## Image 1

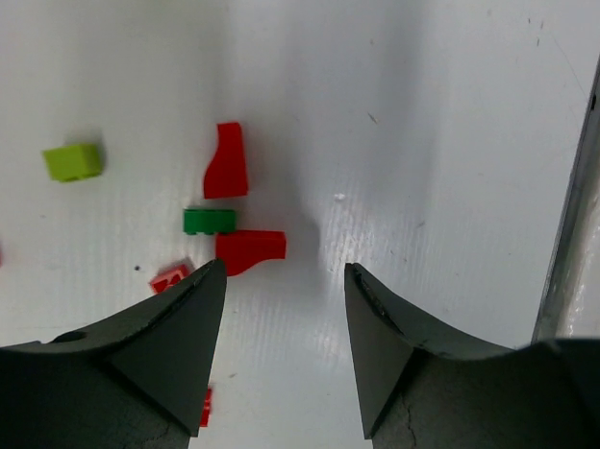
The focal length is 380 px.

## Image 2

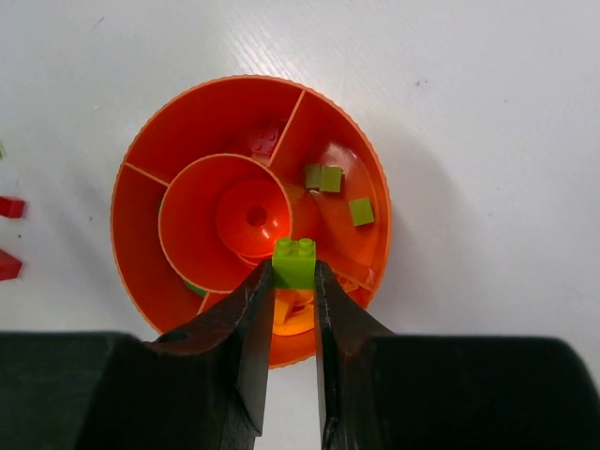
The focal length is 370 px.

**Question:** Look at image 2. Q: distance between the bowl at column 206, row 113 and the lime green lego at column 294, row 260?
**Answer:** Approximately 0.115 m.

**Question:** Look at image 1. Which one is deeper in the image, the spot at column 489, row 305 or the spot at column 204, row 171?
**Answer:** The spot at column 489, row 305 lies farther out.

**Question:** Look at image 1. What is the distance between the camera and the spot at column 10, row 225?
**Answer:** Somewhere near 0.173 m.

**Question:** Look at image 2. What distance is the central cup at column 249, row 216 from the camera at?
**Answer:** 0.220 m, roughly.

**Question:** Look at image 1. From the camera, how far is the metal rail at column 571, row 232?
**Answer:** Estimated at 0.200 m.

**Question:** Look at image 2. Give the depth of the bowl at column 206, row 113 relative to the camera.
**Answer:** Looks like 0.208 m.

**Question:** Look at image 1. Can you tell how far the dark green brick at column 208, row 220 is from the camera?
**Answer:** About 0.175 m from the camera.

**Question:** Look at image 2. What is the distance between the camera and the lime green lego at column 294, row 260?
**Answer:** 0.140 m.

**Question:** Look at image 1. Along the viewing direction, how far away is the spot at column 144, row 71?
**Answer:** Somewhere near 0.166 m.

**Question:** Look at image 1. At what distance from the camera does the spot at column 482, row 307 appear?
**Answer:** Maybe 0.203 m.

